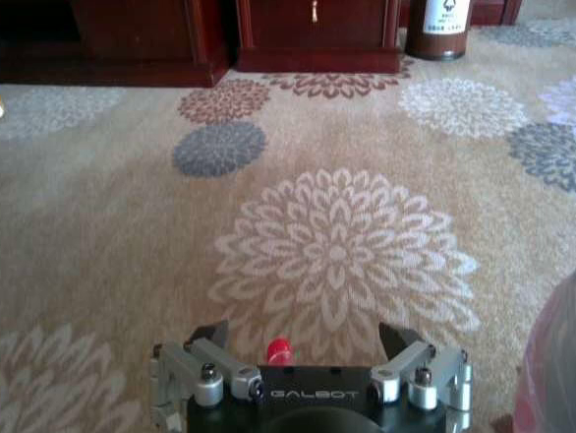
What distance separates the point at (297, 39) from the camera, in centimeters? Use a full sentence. Looking through the camera, the point at (297, 39) is about 117.6 centimeters away.
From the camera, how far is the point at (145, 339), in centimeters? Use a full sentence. In this image, the depth of the point at (145, 339) is roughly 47.3 centimeters.
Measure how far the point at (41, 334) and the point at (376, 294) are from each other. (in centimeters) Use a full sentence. In the real scene, the point at (41, 334) and the point at (376, 294) are separated by 52.6 centimeters, point to point.
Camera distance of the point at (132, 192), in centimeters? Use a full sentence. From the lens, the point at (132, 192) is about 73.7 centimeters away.
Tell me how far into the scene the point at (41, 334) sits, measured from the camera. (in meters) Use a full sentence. The distance between the lens and the point at (41, 334) is 0.492 meters.
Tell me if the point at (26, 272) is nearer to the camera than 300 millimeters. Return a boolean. false
